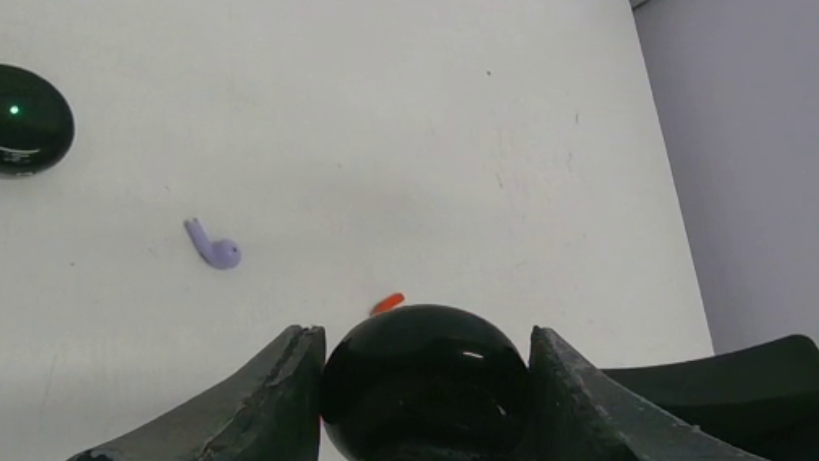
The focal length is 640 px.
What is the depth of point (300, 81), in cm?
39.7
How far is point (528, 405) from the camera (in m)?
0.142
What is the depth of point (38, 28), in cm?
30.2
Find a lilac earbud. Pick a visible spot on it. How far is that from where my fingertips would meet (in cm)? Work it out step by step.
Where the fingertips would meet: at (428, 343), depth ≈ 14.9 cm
Lilac earbud: at (220, 253), depth ≈ 32.4 cm
Forward = object depth - fingertip depth = 32.4 - 14.9 = 17.5 cm
Right of the fingertips ≈ -10.6 cm
Down from the fingertips ≈ -2.5 cm
Distance = √(forward² + right² + down²) = √(17.5² + (-10.6)² + (-2.5)²) = 20.6 cm
